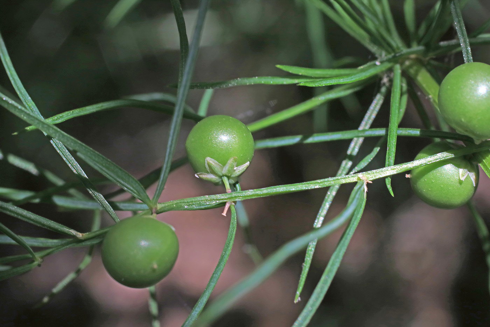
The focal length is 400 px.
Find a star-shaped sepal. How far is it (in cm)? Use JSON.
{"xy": [222, 170], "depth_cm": 3.9}
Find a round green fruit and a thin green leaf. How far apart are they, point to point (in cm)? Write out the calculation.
Round green fruit: at (139, 251), depth ~ 3.3 cm
Thin green leaf: at (335, 188), depth ~ 4.2 cm
Difference across the image ~ 1.9 cm
Depth difference = 4.2 - 3.3 = 0.9 cm
Total distance = sqrt(difference across the image**2 + depth difference**2) = sqrt(1.9**2 + 0.9**2) = 2.1 cm
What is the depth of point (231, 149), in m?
0.039
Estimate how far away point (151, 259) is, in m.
0.034
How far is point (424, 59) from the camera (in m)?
0.051
